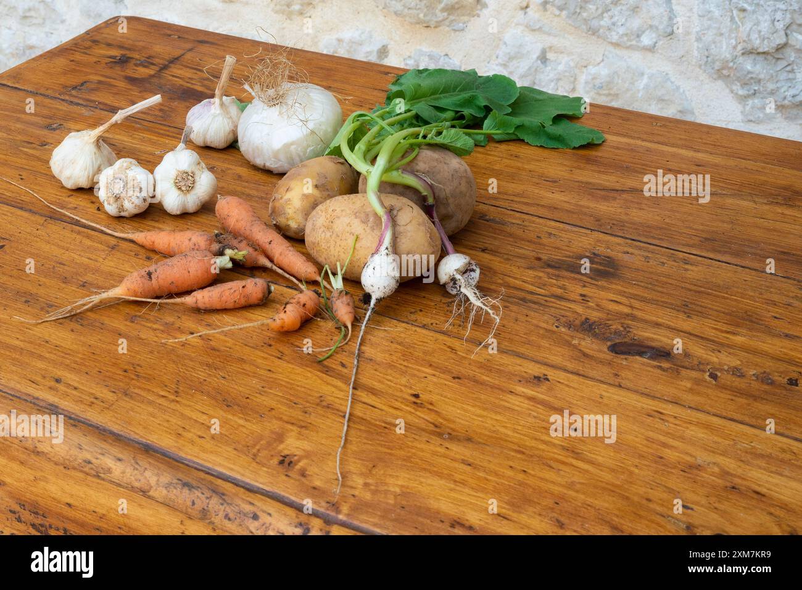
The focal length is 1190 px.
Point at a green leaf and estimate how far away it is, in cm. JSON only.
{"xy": [452, 93], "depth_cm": 107.3}
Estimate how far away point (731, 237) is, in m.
0.972
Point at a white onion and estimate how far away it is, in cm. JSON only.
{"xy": [289, 127], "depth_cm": 100.3}
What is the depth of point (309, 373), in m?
0.819
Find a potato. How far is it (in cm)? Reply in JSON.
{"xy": [369, 229], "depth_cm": 87.0}
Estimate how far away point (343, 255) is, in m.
0.881
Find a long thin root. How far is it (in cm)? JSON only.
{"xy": [352, 393], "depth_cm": 80.6}
